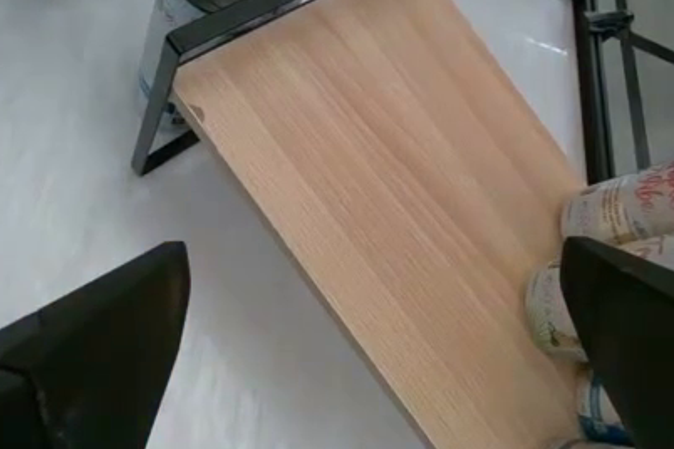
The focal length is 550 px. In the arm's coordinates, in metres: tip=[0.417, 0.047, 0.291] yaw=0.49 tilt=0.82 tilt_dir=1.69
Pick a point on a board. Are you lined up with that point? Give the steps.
Board: pixel (393, 165)
Going straight down, the gripper lands at: (176, 363)
Gap right in the picture ≈ 0.088 m
Gap up in the picture ≈ 0.098 m
Picture right, in the arm's axes = (cos(yaw), sin(yaw)) = (cos(0.49), sin(0.49)) = (0.882, 0.471)
Picture up, in the arm's axes = (-sin(yaw), cos(yaw)) = (-0.471, 0.882)
Move = gap right × picture right + gap up × picture up = 0.088 × (0.882, 0.471) + 0.098 × (-0.471, 0.882) = (0.031, 0.128) m
Goal = tip + move = (0.417, 0.047) + (0.031, 0.128) = (0.448, 0.175) m
Distance to move = √(0.031² + 0.128²) = 0.132 m
Lined up (within 0.02 m)? 0.132 ≥ 0.02, so no
